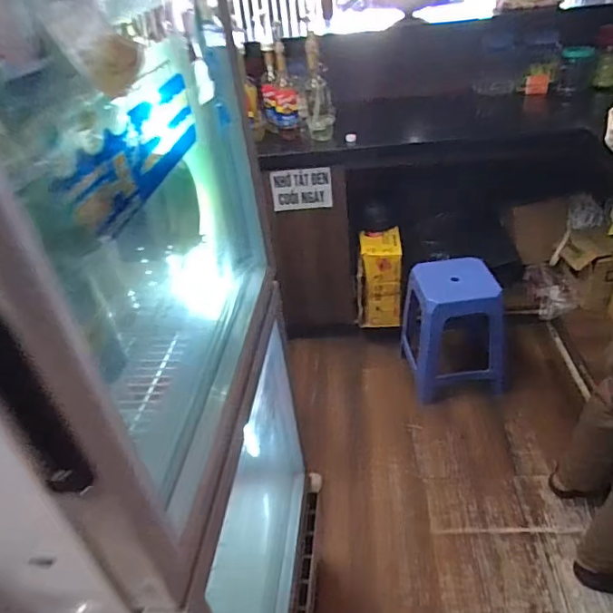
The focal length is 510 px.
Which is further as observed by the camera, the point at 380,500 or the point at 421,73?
the point at 421,73

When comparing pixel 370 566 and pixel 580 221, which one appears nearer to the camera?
pixel 370 566

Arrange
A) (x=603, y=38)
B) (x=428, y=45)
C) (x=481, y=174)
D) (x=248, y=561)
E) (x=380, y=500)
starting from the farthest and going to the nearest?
(x=481, y=174) > (x=428, y=45) > (x=603, y=38) > (x=380, y=500) > (x=248, y=561)

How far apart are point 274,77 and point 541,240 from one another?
1250mm

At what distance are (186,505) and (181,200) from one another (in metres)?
0.449

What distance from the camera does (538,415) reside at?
204.0 centimetres

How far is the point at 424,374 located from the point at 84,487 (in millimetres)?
1542

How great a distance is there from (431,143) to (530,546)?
1589 millimetres

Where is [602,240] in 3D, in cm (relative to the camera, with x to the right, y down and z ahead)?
(113.0, -25.1, 196.0)

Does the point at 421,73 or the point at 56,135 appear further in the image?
the point at 421,73

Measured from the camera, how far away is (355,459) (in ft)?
5.549

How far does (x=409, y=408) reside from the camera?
1.830 meters

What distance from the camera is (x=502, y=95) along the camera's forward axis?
2051 millimetres

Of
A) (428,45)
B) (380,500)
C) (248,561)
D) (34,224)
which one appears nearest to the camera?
(34,224)

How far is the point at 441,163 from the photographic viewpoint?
2.257 meters

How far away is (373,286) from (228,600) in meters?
1.205

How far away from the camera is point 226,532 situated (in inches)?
41.69

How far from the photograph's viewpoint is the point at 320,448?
1741mm

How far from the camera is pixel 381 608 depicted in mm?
1313

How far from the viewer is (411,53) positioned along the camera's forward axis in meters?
2.008

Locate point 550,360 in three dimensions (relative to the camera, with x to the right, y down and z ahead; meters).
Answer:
(0.936, 0.207, 1.966)

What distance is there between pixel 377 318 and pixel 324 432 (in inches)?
19.03

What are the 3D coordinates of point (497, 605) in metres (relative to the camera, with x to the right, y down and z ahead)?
(0.481, 0.753, 1.294)
